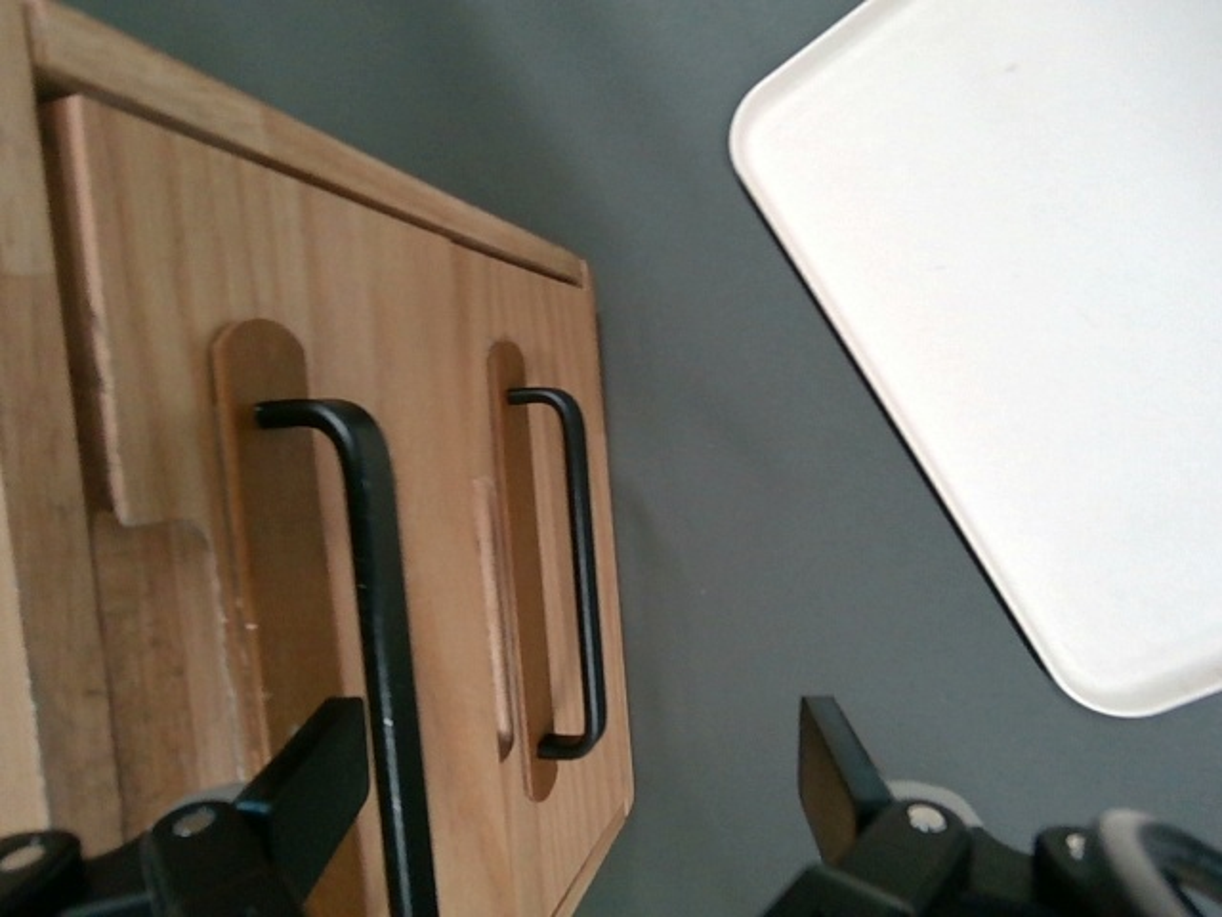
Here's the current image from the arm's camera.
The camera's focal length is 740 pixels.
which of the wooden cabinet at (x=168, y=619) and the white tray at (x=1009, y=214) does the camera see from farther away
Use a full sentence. Comparing how far the wooden cabinet at (x=168, y=619) and the white tray at (x=1009, y=214) are from the camera, the farther is the white tray.
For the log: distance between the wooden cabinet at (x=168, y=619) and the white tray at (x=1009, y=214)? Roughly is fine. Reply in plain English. Straight-line distance, the wooden cabinet at (x=168, y=619) to the white tray at (x=1009, y=214): 40 cm.
